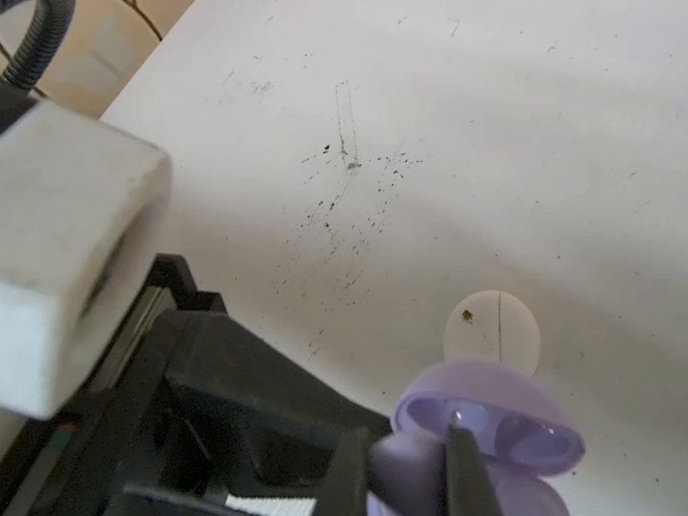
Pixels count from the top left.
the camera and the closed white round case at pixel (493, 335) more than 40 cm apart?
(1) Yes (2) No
2

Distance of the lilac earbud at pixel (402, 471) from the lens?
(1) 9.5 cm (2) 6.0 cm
1

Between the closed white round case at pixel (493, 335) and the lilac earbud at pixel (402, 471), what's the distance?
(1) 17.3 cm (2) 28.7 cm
1

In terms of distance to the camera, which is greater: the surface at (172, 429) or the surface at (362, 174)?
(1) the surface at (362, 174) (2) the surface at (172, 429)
1

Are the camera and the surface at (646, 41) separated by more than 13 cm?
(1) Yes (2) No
1

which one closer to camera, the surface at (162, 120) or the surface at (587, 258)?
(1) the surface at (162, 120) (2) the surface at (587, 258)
2

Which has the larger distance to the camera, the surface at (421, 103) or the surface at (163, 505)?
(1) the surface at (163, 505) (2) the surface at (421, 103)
2

